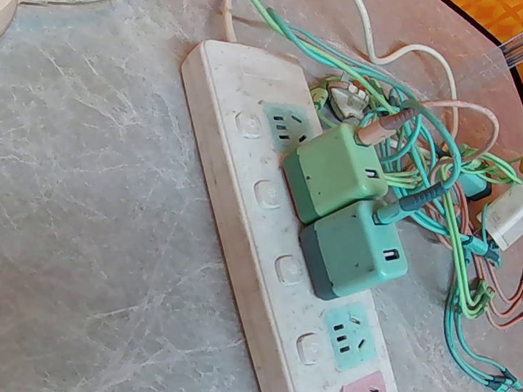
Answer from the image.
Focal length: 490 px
1. Toward which side of the frame must the white power strip seen at (319,355) be moved to get to the white plug seen at (514,212)? Say left or right. Answer in JSON.
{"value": "right"}
2. Can you tell whether the white plug seen at (514,212) is farther from the camera or closer to it than the teal charger seen at (351,253)? Answer in JSON.
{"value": "farther"}
3. What camera-frame translation would place the white power strip seen at (319,355) exactly where the teal charger seen at (351,253) is (left/right, up/down, forward/back)? Measure in m. Count right and down and forward as positive. Answer in JSON.
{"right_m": 0.014, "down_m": -0.053, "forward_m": -0.010}
4. In the wrist camera image, which vertical direction is the white plug seen at (514,212) from the white power strip seen at (319,355)? Reply with down or up. Answer in JSON.
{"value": "up"}
